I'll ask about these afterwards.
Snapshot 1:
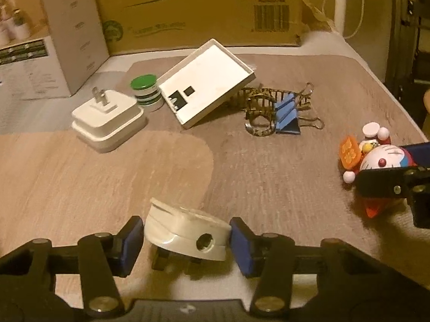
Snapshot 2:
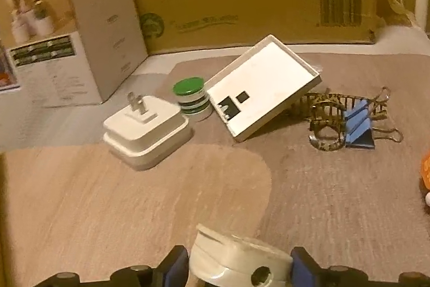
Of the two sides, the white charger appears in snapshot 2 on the left.
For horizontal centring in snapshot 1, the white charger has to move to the right.
